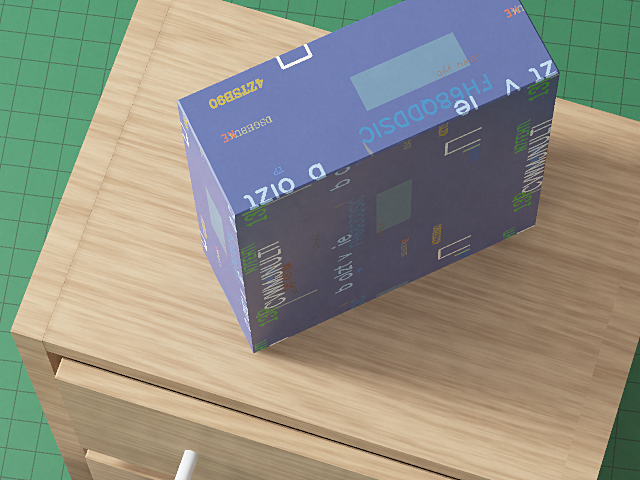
Query: How far is the point at [194, 384] from me, looking through this camera?
Result: Around 134 centimeters.
Query: how far away is the box @ [369, 158] from the camera in this shot
Result: Around 117 centimeters.
Query: Let me check the distance from the box @ [369, 158] to the point at [194, 384].
Result: Around 22 centimeters.
Query: If you stretched a string from the point at [286, 382] straight to the point at [126, 348], how long would it be?
Result: Around 8 centimeters.
Query: In this picture, how far from the camera is the point at [516, 147]?
Result: Around 124 centimeters.
